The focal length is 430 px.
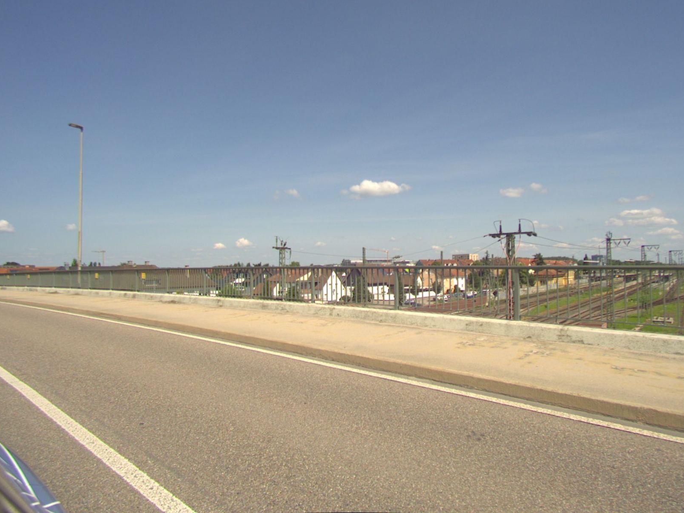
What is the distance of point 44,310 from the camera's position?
15307 mm

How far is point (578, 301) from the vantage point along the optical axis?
22.0 ft

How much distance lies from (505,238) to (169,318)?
20.2 m

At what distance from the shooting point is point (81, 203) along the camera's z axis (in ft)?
73.3

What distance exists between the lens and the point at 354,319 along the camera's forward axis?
919 centimetres

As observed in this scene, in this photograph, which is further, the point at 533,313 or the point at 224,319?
the point at 224,319

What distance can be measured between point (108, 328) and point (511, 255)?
69.5ft

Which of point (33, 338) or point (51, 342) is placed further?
point (33, 338)

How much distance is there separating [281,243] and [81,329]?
28.6 metres

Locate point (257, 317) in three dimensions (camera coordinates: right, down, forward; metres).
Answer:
(-2.00, 1.41, 10.21)

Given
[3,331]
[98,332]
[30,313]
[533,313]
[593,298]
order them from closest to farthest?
[593,298], [533,313], [98,332], [3,331], [30,313]

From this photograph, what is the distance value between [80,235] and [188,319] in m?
15.7

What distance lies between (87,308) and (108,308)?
24.2 inches

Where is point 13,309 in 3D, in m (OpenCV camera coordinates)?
(-11.99, 1.89, 15.99)

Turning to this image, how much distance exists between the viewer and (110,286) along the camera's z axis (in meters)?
18.7

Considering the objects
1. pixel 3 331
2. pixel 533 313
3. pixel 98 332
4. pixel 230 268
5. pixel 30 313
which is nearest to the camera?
pixel 533 313

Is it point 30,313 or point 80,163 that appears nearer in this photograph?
point 30,313

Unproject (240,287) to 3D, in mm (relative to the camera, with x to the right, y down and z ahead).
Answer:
(-2898, 861, 12370)

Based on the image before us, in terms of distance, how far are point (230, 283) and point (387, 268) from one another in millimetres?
5875

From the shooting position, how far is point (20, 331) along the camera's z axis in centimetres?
1003

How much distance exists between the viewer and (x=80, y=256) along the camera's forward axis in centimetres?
2220

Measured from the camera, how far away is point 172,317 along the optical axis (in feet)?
34.6

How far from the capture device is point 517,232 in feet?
80.0
